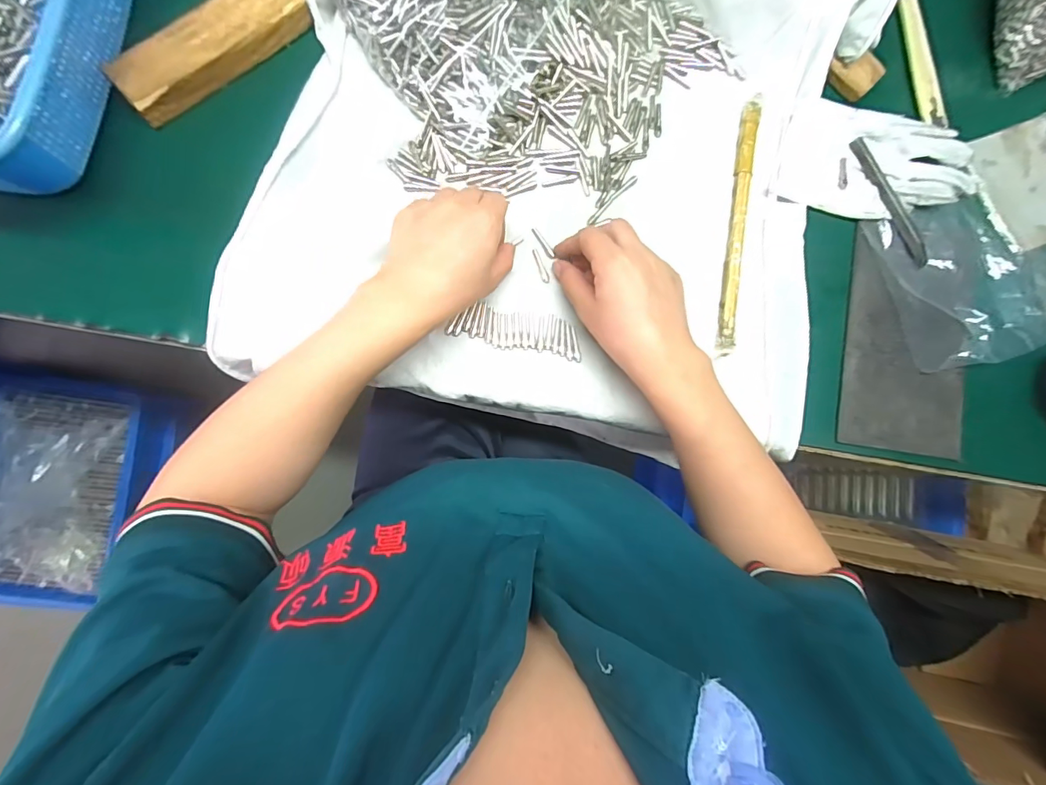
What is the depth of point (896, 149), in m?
0.38
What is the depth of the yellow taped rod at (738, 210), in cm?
38.1
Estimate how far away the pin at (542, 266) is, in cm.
37.3
